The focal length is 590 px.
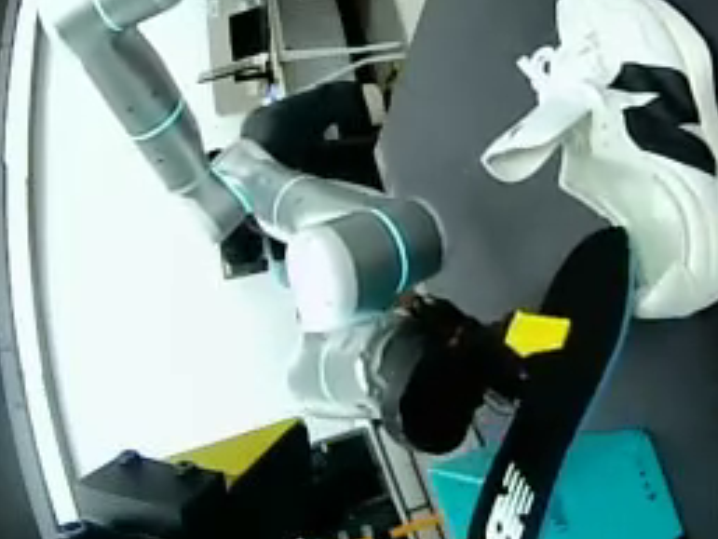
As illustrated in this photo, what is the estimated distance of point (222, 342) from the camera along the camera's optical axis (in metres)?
3.407

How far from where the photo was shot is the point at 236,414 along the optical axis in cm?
330.8

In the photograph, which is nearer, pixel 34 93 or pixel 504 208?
pixel 504 208

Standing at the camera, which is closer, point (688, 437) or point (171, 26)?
point (688, 437)

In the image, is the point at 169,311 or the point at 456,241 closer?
the point at 456,241

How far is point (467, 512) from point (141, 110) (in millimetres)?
753

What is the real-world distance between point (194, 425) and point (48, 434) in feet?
2.863

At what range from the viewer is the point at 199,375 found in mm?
3335

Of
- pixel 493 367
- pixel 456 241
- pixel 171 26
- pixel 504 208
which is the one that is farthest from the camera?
pixel 171 26

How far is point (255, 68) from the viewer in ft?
11.473

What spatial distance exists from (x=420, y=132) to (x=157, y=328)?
277.1 centimetres

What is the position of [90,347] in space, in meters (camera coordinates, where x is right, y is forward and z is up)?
(-1.630, 3.265, -0.484)

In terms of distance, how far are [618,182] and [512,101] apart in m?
0.331

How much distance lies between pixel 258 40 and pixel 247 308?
1.672m

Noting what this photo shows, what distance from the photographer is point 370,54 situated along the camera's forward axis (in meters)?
3.583

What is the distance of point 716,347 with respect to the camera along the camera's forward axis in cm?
41.9

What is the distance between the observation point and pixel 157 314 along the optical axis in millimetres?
3391

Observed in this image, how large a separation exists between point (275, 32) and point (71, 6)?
9.806ft

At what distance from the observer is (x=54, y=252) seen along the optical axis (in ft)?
11.047

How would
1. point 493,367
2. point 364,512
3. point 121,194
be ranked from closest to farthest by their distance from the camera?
point 493,367 → point 364,512 → point 121,194

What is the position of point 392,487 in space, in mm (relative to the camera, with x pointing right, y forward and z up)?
(118, 2762, -1063)

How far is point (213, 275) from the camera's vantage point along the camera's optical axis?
350.9 cm

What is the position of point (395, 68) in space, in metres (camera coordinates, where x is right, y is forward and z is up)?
(0.185, 3.381, 1.190)
